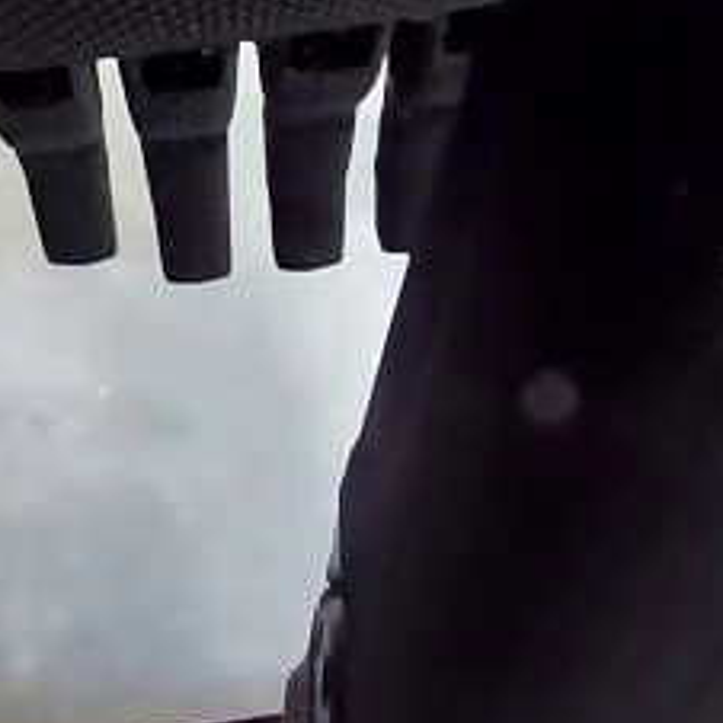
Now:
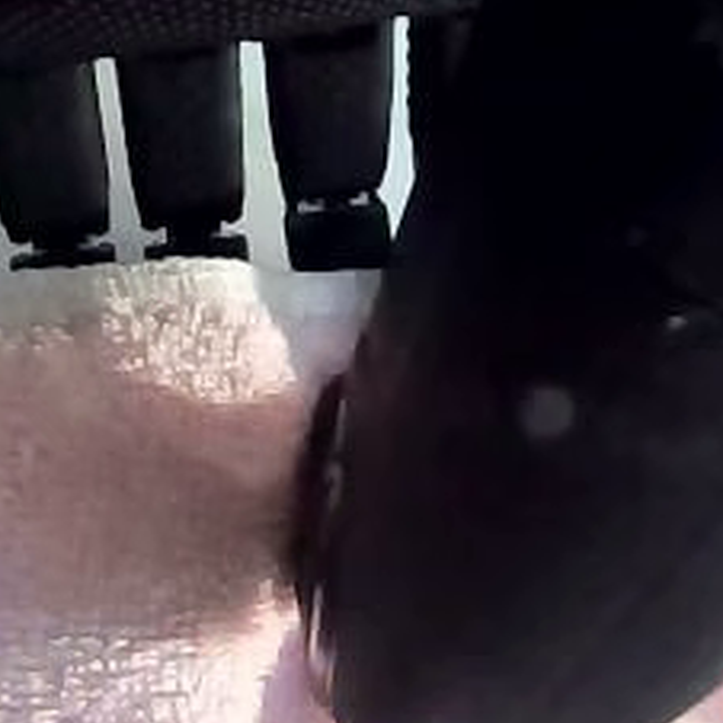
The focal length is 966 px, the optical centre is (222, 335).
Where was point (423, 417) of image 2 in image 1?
on the gripper
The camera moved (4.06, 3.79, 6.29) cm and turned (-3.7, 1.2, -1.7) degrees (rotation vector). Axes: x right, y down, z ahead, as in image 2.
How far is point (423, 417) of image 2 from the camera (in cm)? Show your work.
Match in image 1: it moves with the camera, so can't triangulate
Depth ≈ 6.7 cm
